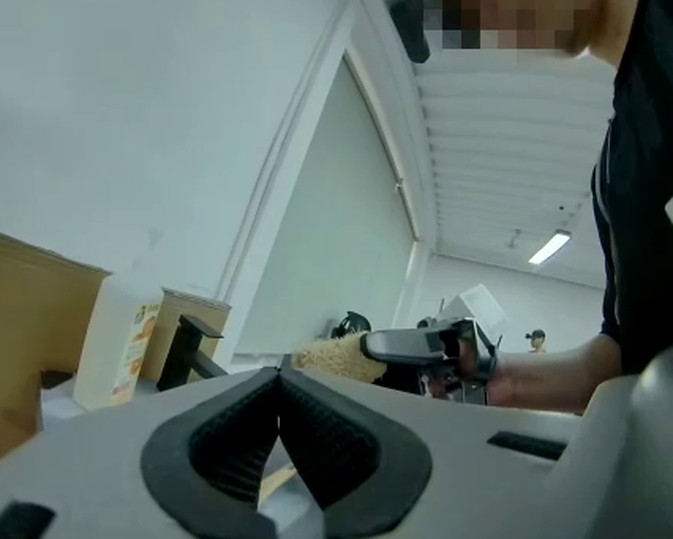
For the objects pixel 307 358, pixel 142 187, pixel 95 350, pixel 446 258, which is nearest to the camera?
pixel 307 358

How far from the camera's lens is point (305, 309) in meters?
1.443

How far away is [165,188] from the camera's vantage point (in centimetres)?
40.5

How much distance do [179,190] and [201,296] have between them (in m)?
0.278

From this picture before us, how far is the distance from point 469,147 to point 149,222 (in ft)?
9.660

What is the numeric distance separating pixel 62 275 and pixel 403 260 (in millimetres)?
3776

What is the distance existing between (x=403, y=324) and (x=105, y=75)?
423.6 cm

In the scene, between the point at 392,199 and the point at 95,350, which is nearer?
the point at 95,350

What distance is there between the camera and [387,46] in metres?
1.292

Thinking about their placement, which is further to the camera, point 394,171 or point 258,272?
point 394,171

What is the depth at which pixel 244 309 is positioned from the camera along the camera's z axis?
0.665 meters

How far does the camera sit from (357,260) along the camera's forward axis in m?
2.038

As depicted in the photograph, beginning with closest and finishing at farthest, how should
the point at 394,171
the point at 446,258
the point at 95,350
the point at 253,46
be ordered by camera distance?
the point at 95,350 → the point at 253,46 → the point at 394,171 → the point at 446,258

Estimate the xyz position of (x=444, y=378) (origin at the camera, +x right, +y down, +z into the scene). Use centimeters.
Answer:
(12.1, 11.7, 25.1)

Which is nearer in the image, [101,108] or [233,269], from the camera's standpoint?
[101,108]

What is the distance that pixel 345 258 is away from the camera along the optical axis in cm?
180.1

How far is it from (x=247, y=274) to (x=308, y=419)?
0.618m

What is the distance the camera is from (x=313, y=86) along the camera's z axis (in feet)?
2.453

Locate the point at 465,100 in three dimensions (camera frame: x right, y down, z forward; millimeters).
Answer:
(1228, -1447, 1800)

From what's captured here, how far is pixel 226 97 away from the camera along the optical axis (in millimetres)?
485

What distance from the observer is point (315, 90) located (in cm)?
76.3

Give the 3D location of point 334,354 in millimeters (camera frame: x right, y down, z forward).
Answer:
(0, 75, 207)

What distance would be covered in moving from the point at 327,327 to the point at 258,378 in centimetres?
171.9
